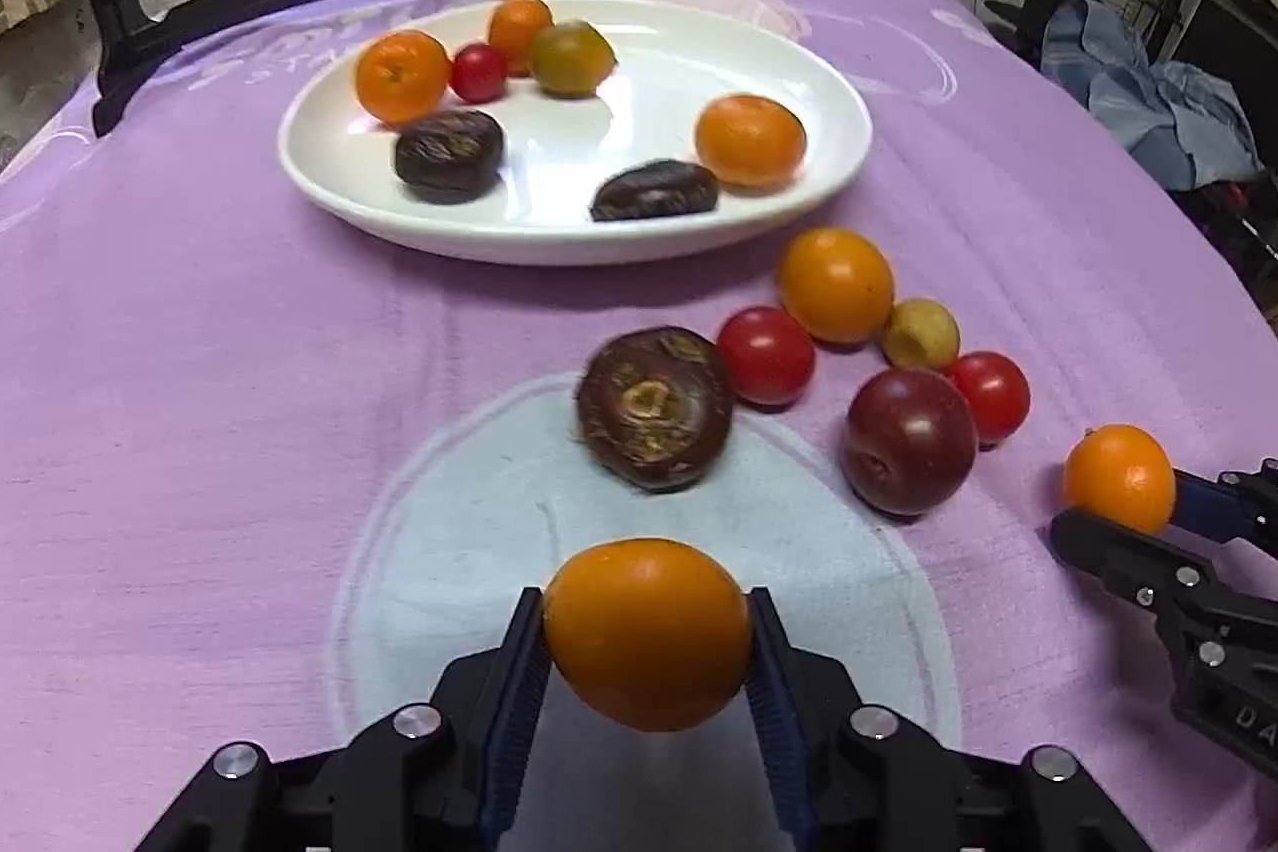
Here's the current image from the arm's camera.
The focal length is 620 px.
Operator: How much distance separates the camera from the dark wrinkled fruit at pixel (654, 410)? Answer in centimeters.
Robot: 15.2 cm
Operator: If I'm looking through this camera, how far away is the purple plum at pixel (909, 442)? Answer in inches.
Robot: 5.6 in
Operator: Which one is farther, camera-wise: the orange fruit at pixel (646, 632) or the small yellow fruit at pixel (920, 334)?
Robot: the small yellow fruit
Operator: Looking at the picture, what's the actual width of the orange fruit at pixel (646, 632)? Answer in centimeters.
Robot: 3.7 cm
